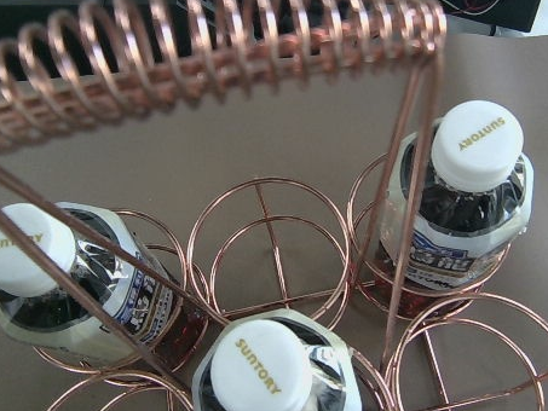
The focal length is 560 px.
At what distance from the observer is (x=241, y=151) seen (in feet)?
1.49

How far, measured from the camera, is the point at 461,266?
250mm

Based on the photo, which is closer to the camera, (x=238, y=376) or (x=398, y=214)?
(x=238, y=376)

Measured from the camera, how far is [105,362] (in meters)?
0.27

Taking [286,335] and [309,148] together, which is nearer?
[286,335]

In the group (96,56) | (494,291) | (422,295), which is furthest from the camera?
(494,291)

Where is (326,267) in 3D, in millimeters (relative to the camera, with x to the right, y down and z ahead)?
(38, 45, 409)

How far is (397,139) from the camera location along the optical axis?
191 mm

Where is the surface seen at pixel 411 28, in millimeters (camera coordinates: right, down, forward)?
(23, -30, 92)

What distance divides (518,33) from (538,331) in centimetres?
36.3

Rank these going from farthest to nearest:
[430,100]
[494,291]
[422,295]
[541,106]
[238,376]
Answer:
[541,106] → [494,291] → [422,295] → [238,376] → [430,100]

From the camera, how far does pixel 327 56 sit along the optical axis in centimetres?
9.0

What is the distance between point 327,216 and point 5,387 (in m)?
0.25

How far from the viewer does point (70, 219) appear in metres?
0.16

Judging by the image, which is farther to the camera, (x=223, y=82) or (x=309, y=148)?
(x=309, y=148)

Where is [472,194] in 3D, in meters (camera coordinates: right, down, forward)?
(0.078, -0.004, 0.217)

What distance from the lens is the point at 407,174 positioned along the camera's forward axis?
0.776ft

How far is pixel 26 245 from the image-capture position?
0.13 m

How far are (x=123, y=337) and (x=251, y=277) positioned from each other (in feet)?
0.73

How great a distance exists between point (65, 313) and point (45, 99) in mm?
154

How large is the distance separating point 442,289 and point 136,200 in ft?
0.83

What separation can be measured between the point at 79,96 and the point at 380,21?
0.161 ft

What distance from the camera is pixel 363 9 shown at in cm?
9.0
